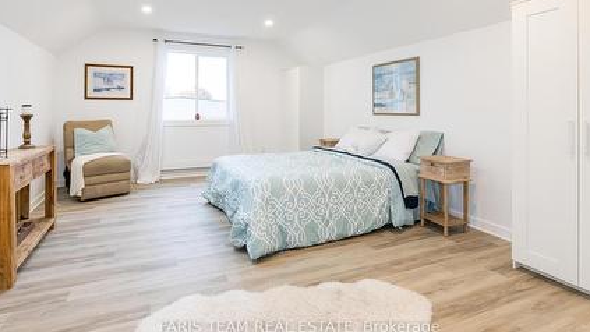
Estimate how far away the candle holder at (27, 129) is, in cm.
287.9
